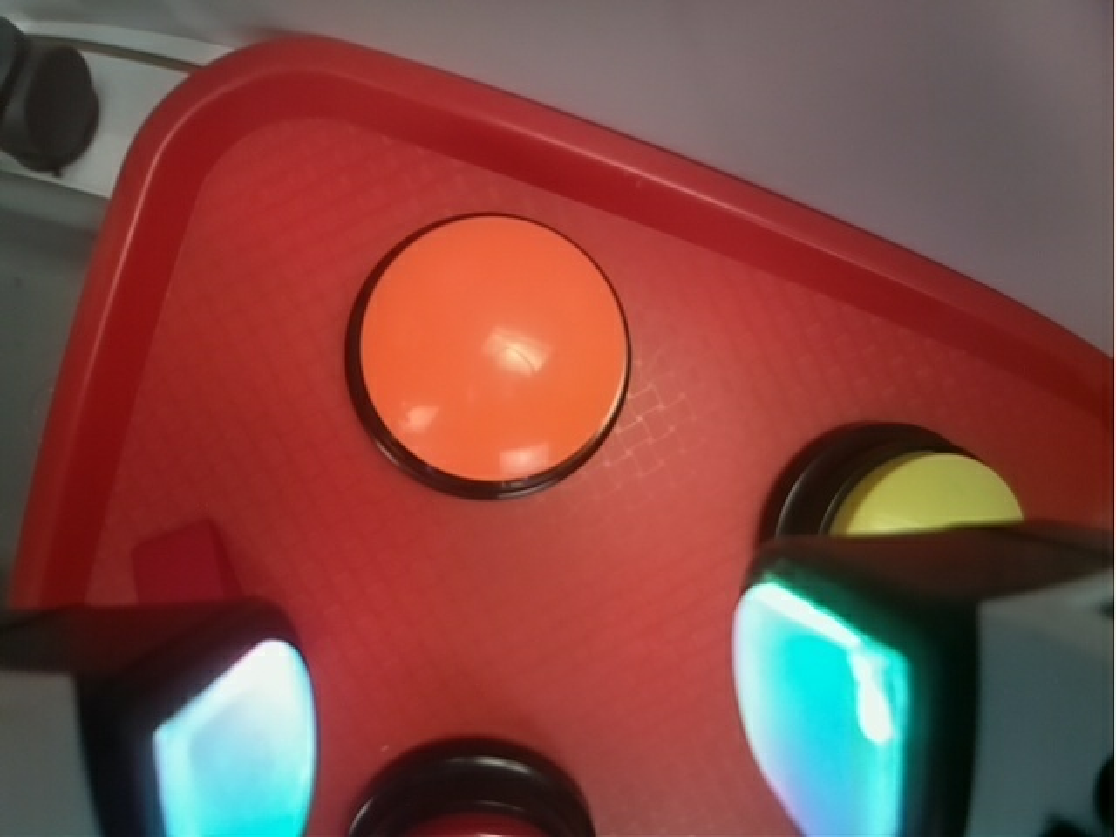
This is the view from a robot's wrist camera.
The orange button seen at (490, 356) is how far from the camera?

15.2 centimeters

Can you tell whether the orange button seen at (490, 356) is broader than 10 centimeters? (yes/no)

no

